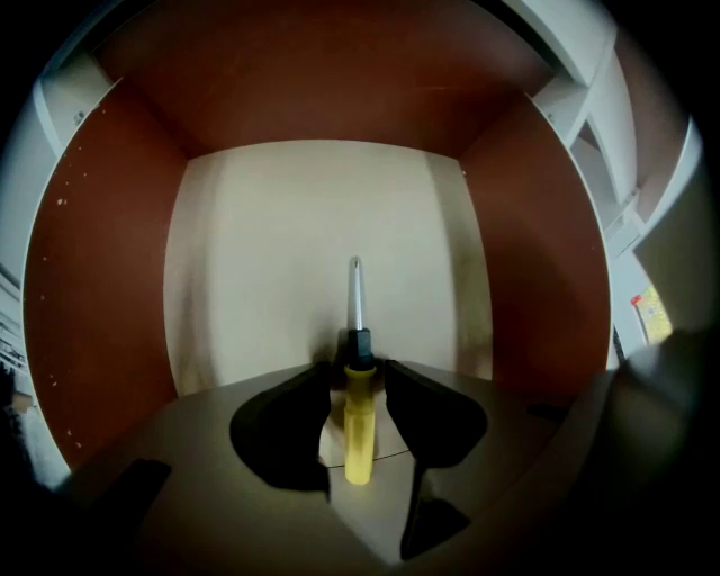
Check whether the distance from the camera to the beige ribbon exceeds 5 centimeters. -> The camera can't see the beige ribbon from here.
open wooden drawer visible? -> Yes
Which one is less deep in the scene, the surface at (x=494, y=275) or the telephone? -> I don't see any telephone in this image.
